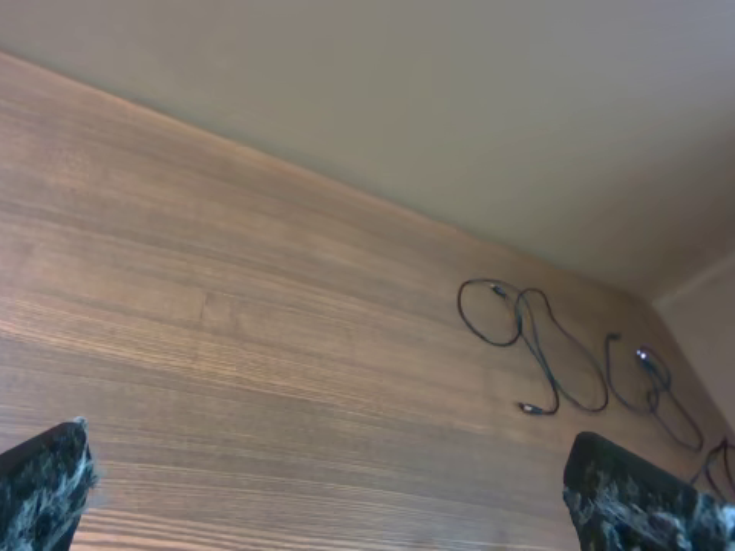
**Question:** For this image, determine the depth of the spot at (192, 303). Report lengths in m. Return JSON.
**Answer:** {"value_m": 0.481}

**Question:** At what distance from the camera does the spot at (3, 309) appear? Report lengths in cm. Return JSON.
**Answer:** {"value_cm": 38.1}

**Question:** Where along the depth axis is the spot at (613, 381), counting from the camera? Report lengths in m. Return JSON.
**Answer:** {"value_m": 0.812}

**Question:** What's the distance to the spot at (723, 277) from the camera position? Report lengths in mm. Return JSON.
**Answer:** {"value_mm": 1019}

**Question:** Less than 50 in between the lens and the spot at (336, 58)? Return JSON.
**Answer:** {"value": true}

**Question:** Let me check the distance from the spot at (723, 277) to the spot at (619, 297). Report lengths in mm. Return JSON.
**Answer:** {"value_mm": 198}

